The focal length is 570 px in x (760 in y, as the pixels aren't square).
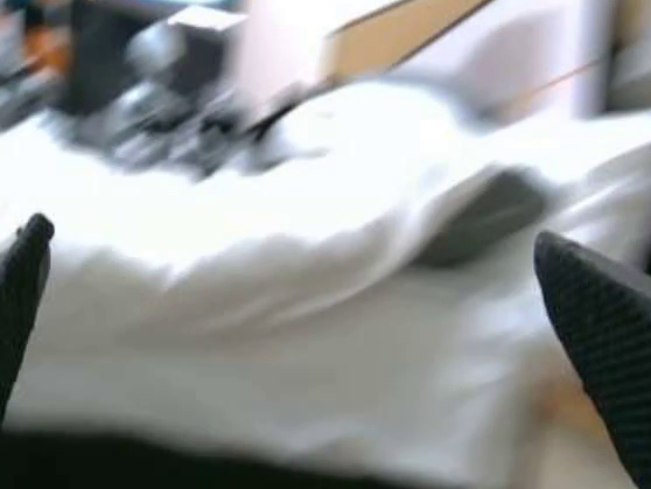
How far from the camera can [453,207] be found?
77.2 cm

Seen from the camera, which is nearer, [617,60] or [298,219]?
[298,219]

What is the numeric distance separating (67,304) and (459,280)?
0.518m

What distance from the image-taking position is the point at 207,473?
0.659 m

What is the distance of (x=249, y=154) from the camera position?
0.976 metres

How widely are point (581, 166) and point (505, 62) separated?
14.96 inches

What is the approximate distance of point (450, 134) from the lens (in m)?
0.815

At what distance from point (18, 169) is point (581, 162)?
0.793 metres

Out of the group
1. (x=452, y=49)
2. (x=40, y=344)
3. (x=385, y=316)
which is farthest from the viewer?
(x=452, y=49)

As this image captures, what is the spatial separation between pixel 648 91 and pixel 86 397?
2.359 ft

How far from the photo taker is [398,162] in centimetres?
74.9

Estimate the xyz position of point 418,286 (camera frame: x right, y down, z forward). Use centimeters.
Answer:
(11.7, 4.2, 75.2)

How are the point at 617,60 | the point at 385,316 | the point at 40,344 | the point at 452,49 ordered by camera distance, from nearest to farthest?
1. the point at 40,344
2. the point at 385,316
3. the point at 617,60
4. the point at 452,49

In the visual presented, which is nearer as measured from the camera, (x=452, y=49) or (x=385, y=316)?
(x=385, y=316)

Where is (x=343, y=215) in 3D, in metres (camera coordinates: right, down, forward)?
(0.019, -0.025, 0.675)

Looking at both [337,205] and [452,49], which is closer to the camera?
[337,205]

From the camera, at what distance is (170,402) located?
0.615 meters

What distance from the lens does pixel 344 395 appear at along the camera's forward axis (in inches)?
27.48

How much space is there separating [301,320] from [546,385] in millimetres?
362

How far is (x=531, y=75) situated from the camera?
3.791 feet

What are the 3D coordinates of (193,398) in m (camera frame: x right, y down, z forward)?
(-0.150, 0.131, 0.623)

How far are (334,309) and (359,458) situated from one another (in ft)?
0.477

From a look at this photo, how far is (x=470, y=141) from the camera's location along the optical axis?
84.5 centimetres
